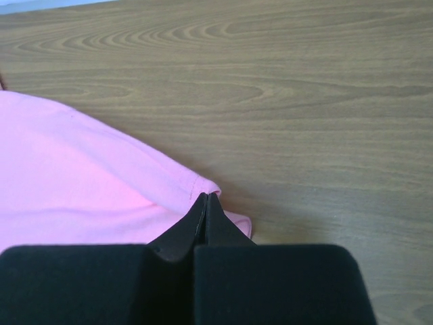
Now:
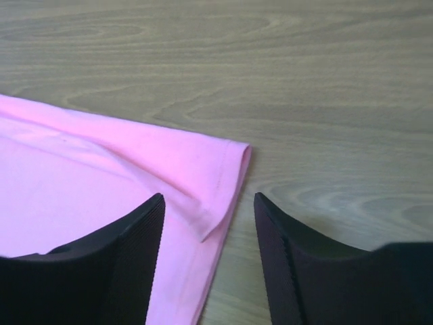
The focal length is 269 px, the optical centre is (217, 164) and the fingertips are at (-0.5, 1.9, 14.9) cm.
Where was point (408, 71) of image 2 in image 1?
[408, 153]
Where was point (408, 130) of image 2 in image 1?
[413, 218]
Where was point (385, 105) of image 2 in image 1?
[387, 189]
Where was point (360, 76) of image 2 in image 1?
[359, 156]
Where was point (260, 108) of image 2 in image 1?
[257, 186]
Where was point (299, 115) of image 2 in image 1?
[298, 196]
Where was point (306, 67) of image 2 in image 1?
[303, 143]
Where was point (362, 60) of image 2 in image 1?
[360, 139]
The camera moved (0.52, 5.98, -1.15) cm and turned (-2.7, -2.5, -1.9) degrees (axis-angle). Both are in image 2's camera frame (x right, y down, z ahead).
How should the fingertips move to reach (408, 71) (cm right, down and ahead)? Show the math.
Same point in image 1: (408, 153)
Lens distortion: small
Corrected for the turn = (408, 153) rotated by (2.7, 2.5, 1.9) degrees = (427, 146)
Parallax in y = 146 - 71 = 75 px
Pixels from centre = 146 - 164 = -18 px
Depth = (focal length × move down - pixels from centre × move ahead) / parallax = (269 × 5.98 - (-18) × (-1.15)) / 75 = (1608.62 - 20.7) / 75 = 1587.92 / 75 = 21.2 cm
Right of the camera ≈ 15.3 cm
Down from the camera ≈ -7.5 cm
Offset = (right, down, depth) - fingertips = (15.3, -7.5, 21.2) - (-0.5, 1.9, 14.9) = (15.8, -9.4, 6.3) cm
Between the fingers? no
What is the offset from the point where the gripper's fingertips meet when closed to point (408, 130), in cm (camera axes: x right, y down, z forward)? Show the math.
Same point in image 1: (413, 218)
Lens distortion: small
Corrected for the turn = (413, 218) rotated by (2.7, 2.5, 1.9) degrees = (428, 213)
Parallax in y = 213 - 130 = 83 px
Pixels from centre = 213 - 164 = 49 px
Depth = (focal length × move down - pixels from centre × move ahead) / parallax = (269 × 5.98 - 49 × (-1.15)) / 83 = (1608.62 - (-56.35)) / 83 = 1664.97 / 83 = 20.1 cm
Right of the camera ≈ 14.5 cm
Down from the camera ≈ -2.6 cm
Offset = (right, down, depth) - fingertips = (14.5, -2.6, 20.1) - (-0.5, 1.9, 14.9) = (15.0, -4.5, 5.2) cm
Between the fingers? no
